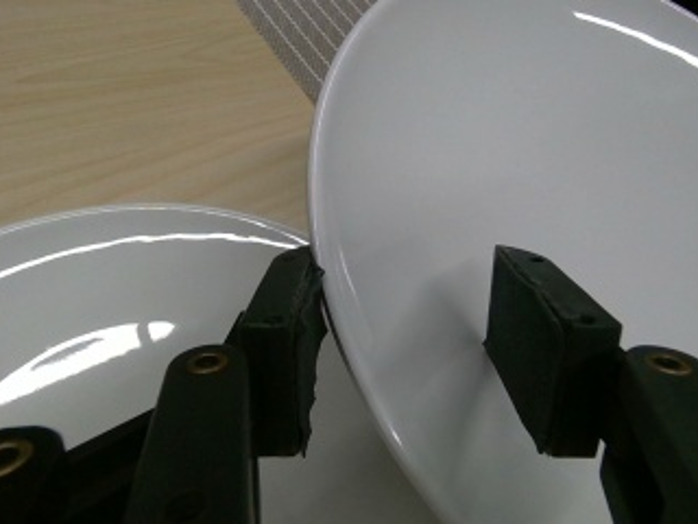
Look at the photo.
camera to the large plate seen at [581, 164] distance pls
Use cm. Digits only.
=> 14.9
How big is the depth gap between the spot at pixel [620, 293] and the spot at pixel [422, 234] in cm? Digits only.
=> 2.7
does the camera sit more than 6.7 cm from the spot at pixel [662, 274]
=> yes
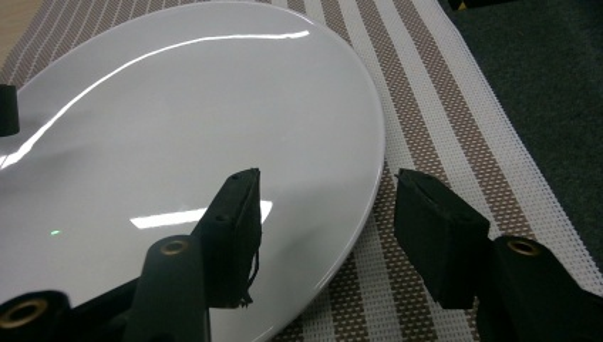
camera to the striped mat seen at [454, 100] distance pls
Use cm. Digits only.
=> 15.2
does the camera sit more than 10 cm from the spot at pixel [155, 56]
=> yes
